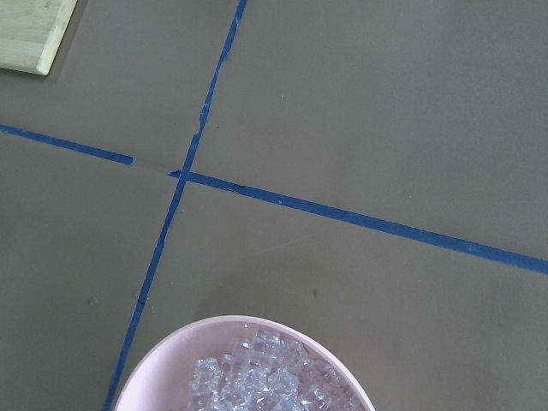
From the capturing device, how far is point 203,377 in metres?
0.324

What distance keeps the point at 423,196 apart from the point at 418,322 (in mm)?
104

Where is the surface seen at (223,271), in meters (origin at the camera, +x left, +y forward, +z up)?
(0.051, 0.385, -0.066)

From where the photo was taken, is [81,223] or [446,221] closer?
[446,221]

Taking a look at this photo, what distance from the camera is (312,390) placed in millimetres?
296

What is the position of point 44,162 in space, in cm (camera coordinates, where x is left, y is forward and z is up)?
(28.9, 49.6, 5.3)

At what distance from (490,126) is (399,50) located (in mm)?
108

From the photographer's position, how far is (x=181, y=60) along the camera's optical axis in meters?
0.454

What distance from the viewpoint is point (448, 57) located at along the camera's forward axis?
35.2 centimetres

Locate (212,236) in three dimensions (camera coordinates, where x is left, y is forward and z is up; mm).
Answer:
(62, 396, -33)

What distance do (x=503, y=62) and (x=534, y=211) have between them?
0.424 ft

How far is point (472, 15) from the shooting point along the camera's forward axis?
0.352 m

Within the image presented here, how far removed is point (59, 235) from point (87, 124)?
0.450ft

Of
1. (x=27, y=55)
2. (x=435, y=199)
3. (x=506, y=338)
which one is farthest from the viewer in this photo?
(x=27, y=55)

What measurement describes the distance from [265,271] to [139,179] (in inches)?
7.17

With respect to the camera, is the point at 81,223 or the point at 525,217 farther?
the point at 81,223

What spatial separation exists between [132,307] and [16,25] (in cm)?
43.3

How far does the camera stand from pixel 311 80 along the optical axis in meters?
0.393

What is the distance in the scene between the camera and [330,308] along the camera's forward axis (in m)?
0.344

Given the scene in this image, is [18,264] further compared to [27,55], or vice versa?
[27,55]

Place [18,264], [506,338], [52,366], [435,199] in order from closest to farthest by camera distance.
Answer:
[506,338], [435,199], [52,366], [18,264]

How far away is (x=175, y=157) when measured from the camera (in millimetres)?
430

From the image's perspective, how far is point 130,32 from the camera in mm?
490
